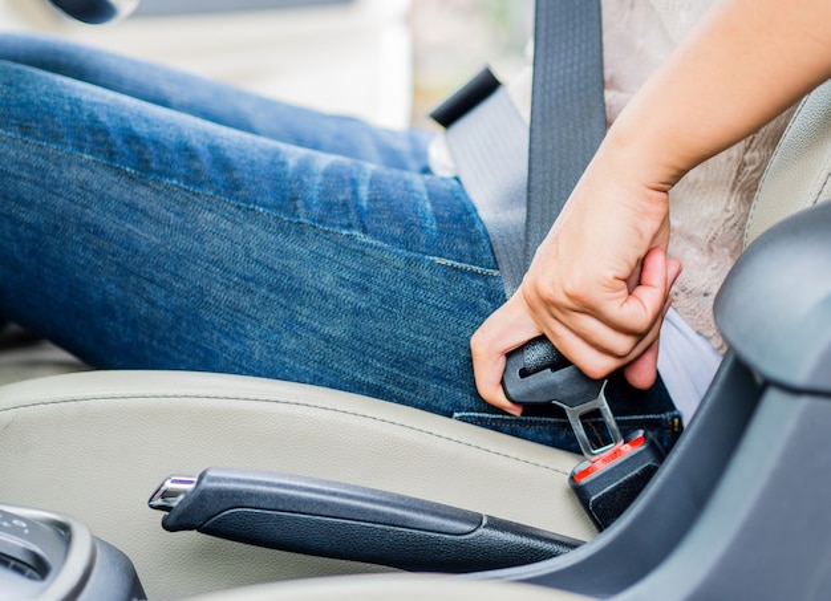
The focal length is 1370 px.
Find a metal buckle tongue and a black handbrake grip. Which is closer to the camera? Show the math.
Metal buckle tongue: at (563, 396), depth: about 70.0 cm
Black handbrake grip: at (349, 523), depth: about 63.2 cm
Depths: 63.2 < 70.0
Closer: black handbrake grip
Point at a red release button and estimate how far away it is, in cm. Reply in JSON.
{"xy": [609, 458], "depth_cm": 68.6}
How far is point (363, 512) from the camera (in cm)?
63.2
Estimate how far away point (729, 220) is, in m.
0.713
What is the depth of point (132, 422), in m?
0.684
